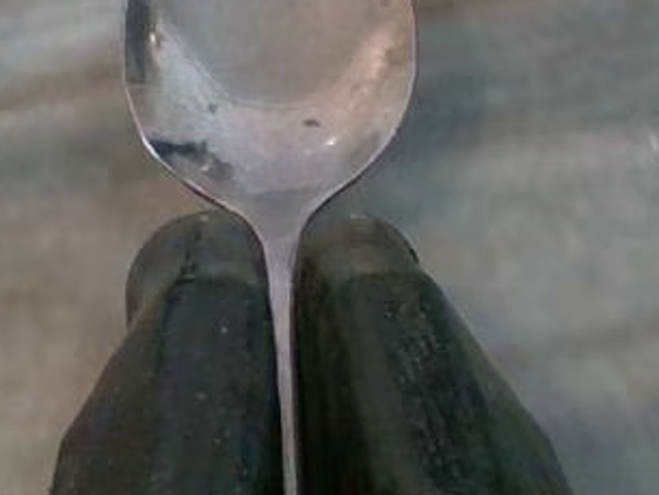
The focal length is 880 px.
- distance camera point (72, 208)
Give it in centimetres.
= 12.1
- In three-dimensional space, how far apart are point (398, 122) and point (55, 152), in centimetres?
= 5.3
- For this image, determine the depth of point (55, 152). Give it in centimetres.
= 12.9
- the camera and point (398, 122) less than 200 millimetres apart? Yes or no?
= Yes
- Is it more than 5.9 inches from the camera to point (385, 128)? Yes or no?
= No
